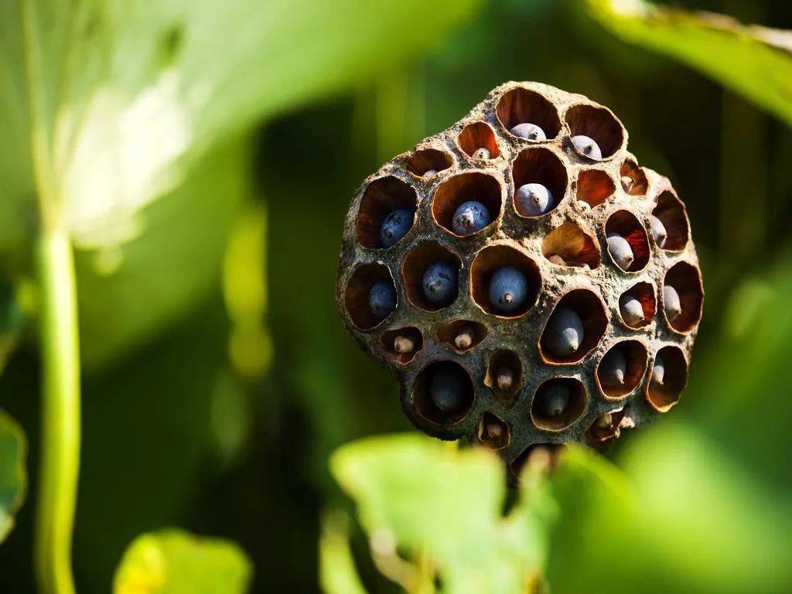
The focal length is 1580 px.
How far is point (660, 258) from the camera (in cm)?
42.8
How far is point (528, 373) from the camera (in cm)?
41.1
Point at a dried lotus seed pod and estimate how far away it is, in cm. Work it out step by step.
Location: (524, 275)
Edges: (425, 139), (631, 425)
Size in the image = √((631 − 425)² + (425 − 139)²) = 352 px
Actual size ≈ 9.3 cm
Distance = focal length × actual size ÷ size in the image = 1580 × 9.3 ÷ 352 = 41.7 cm
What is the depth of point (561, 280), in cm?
41.1
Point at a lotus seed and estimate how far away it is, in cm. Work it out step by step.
Location: (564, 332)
Edges: (561, 356), (566, 307)
Size in the image = √((566 − 561)² + (356 − 307)²) = 49 px
Actual size ≈ 1.3 cm
Distance = focal length × actual size ÷ size in the image = 1580 × 1.3 ÷ 49 = 41.9 cm
